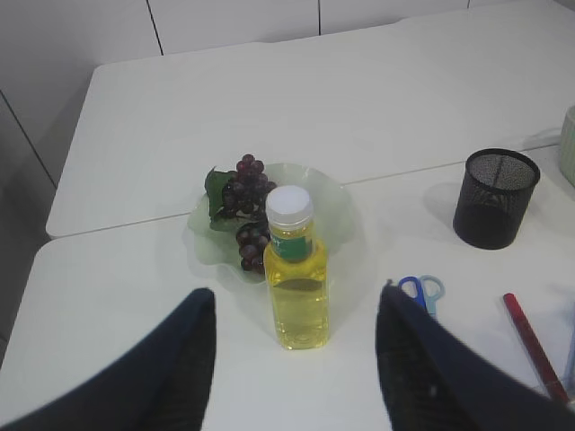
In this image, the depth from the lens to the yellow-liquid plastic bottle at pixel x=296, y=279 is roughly 41cm.
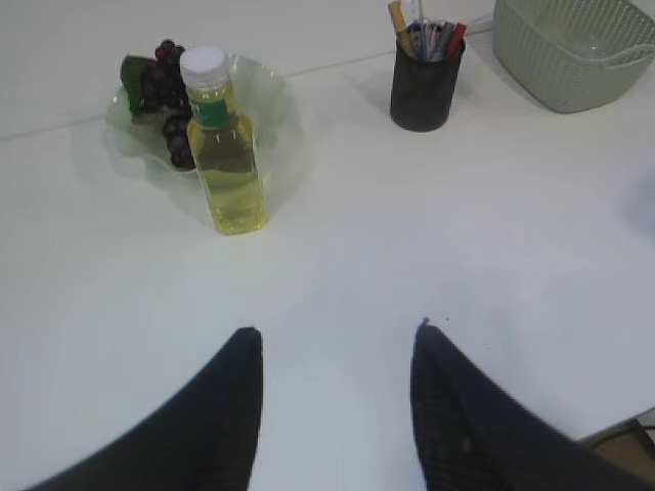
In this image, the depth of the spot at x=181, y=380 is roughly 47cm.
